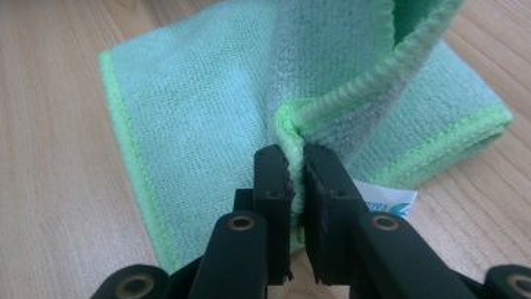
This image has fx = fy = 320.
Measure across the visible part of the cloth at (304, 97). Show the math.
Real size ≈ 12.7 cm
Endpoints: (125, 161), (447, 47)
Size in pixels = √((447 - 125)² + (161 - 47)²) = 342 px
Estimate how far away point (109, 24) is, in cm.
18.2
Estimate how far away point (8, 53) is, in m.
0.183
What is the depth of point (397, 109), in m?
0.095
